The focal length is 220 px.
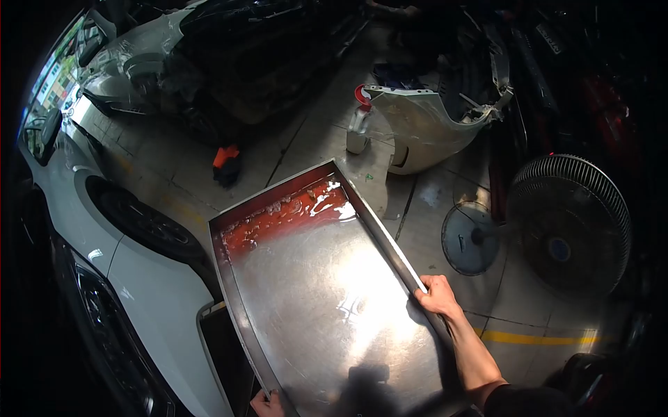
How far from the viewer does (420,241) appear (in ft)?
3.705

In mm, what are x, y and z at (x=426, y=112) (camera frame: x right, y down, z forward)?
(294, -322, 656)

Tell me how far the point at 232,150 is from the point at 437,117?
1.115 m

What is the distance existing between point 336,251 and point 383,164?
31.45 inches

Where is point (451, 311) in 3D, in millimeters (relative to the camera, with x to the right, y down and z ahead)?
(230, 223, 366)

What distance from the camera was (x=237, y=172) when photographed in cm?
118.5

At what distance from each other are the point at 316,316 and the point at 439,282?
0.328m

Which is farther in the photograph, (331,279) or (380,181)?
(380,181)

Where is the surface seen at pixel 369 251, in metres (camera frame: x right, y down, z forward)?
(0.078, 0.134, 0.600)

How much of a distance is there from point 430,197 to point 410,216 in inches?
7.05

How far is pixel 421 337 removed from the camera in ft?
1.508

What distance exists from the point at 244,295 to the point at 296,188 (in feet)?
1.246

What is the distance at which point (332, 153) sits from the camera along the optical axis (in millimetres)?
1278

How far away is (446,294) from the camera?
0.388m

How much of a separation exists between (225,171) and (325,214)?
2.815 ft

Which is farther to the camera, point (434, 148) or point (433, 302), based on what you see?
point (434, 148)

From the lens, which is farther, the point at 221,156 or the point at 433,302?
the point at 221,156

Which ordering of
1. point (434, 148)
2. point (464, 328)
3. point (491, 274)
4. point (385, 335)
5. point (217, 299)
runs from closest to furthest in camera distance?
point (464, 328)
point (385, 335)
point (217, 299)
point (434, 148)
point (491, 274)

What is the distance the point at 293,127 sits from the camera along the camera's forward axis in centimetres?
127.3

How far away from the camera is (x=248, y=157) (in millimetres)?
1190

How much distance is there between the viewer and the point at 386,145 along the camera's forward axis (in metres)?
1.333

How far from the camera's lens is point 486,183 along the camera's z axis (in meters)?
1.230

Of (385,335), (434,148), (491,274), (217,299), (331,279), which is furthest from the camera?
(491,274)
